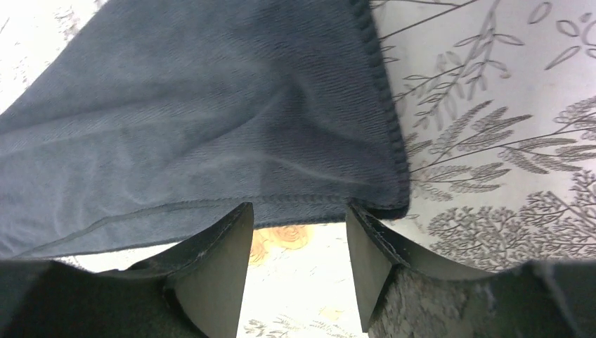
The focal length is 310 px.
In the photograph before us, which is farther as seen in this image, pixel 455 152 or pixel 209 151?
pixel 209 151

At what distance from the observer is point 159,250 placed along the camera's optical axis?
0.26 m

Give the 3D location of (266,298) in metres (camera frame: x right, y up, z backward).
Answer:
(-0.025, -0.092, -0.223)

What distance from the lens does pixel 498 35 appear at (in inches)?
3.96

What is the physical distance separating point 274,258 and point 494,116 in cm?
14.7

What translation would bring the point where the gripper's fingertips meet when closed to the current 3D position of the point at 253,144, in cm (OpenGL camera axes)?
(-2.4, 3.2, -1.3)

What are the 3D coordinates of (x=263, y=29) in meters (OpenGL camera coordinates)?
(-0.016, 0.062, -0.131)

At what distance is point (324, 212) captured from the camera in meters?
0.17

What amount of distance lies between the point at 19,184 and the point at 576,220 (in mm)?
442

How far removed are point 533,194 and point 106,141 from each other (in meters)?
0.25

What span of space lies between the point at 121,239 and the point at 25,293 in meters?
0.28

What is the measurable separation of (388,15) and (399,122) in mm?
41

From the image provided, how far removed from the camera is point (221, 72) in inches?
5.95

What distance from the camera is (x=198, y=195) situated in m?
0.20

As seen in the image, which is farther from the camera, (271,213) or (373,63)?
(271,213)

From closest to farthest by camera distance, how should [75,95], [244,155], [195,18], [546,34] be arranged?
[546,34], [195,18], [244,155], [75,95]

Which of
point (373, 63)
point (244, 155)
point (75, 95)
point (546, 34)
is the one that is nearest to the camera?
point (546, 34)

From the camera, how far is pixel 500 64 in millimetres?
104

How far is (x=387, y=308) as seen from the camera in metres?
0.08

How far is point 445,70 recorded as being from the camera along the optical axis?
0.11 metres

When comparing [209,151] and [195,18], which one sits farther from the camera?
[209,151]

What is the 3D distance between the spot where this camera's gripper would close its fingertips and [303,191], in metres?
0.02

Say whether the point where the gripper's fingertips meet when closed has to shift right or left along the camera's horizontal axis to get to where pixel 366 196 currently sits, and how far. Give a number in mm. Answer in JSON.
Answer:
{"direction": "right", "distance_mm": 33}

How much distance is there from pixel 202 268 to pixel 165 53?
0.13m

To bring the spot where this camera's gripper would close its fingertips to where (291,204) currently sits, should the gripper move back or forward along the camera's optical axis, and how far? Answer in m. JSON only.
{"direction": "forward", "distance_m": 0.023}

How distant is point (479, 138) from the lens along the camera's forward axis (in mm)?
117

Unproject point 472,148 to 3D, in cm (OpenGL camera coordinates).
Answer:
(6.8, 0.9, -12.0)
